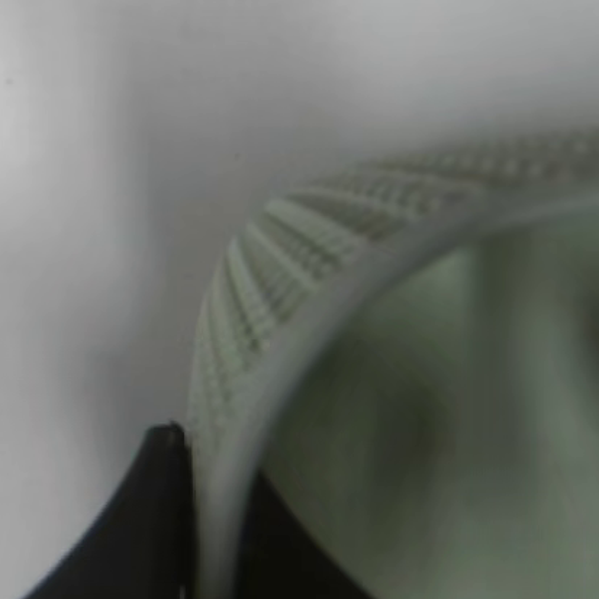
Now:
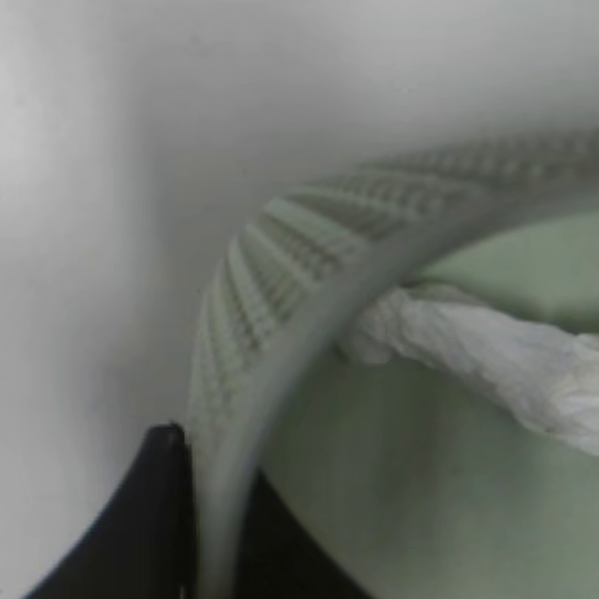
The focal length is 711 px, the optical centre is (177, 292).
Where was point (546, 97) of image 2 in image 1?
[537, 84]
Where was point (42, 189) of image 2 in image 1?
[30, 173]
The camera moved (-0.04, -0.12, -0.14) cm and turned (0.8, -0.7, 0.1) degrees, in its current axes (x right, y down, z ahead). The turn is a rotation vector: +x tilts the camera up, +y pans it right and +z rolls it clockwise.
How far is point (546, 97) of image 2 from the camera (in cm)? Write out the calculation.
Match in image 1: (537, 84)
Lens distortion: small
Corrected for the turn = (537, 84) rotated by (-0.8, 0.7, -0.1) degrees = (546, 93)
Shift in y = 93 - 97 = -4 px, too small to triangulate
Estimated depth ≈ 19.9 cm
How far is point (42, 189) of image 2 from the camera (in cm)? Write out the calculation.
Match in image 1: (30, 173)
Lens distortion: small
Corrected for the turn = (30, 173) rotated by (-0.8, 0.7, -0.1) degrees = (39, 184)
Shift in y = 184 - 189 = -5 px, too small to triangulate
Estimated depth ≈ 19.1 cm
